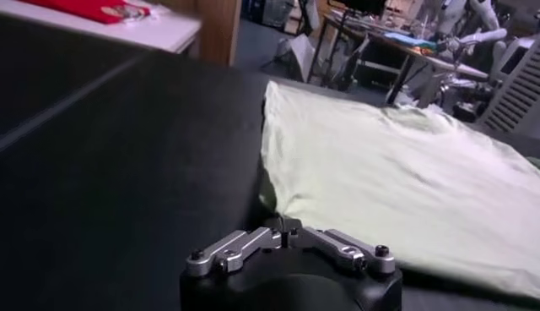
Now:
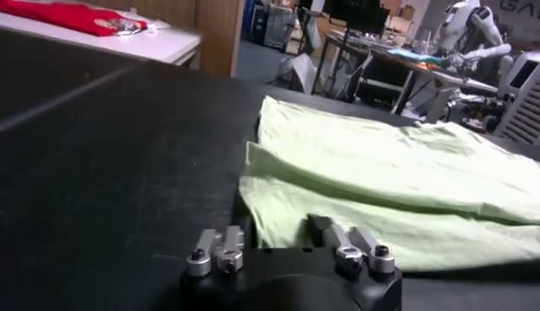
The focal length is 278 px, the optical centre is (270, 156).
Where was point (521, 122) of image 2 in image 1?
[506, 108]
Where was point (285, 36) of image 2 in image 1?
[284, 15]
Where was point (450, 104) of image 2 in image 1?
[443, 88]
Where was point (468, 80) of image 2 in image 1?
[460, 66]
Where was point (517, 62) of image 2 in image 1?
[509, 48]
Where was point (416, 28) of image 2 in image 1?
[418, 7]
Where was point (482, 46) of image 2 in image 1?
[479, 30]
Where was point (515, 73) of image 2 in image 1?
[506, 59]
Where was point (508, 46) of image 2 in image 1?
[504, 30]
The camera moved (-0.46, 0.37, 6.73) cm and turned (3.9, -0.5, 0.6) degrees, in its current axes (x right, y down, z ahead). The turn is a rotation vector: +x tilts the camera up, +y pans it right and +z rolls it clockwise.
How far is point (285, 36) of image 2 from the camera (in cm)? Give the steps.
Match in image 1: (284, 15)
Lens distortion: small
Corrected for the turn = (284, 15) rotated by (-3.9, 0.5, -0.6) degrees = (285, 38)
Parallax in y = 38 - 36 = 2 px, too small to triangulate
Depth: about 574.6 cm
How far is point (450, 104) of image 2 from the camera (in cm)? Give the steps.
Match in image 1: (443, 88)
Lens distortion: small
Corrected for the turn = (443, 88) rotated by (-3.9, 0.5, -0.6) degrees = (443, 106)
Parallax in x = 443 - 450 = -7 px, too small to triangulate
Depth: about 195.4 cm
